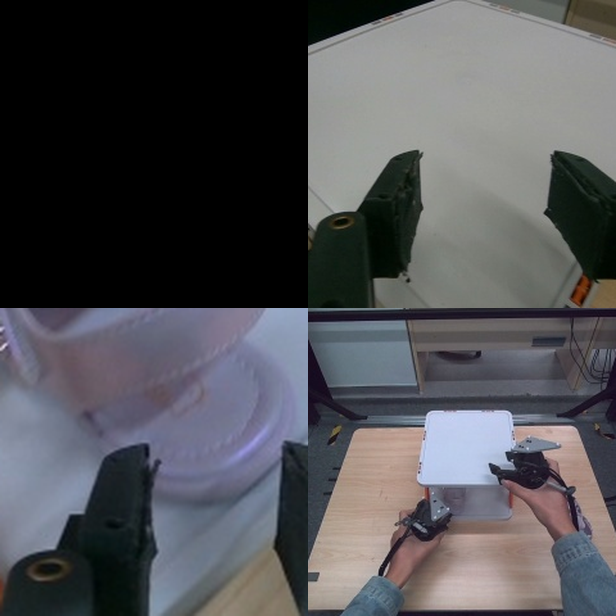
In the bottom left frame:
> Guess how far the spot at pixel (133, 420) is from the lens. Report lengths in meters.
0.137 meters
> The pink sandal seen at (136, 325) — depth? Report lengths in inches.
3.4 inches
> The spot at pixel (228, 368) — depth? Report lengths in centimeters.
14.5 centimeters
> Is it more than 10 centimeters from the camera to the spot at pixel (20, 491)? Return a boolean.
true
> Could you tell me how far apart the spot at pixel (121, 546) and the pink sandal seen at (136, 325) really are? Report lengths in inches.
1.5 inches
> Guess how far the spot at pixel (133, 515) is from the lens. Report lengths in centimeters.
7.8 centimeters
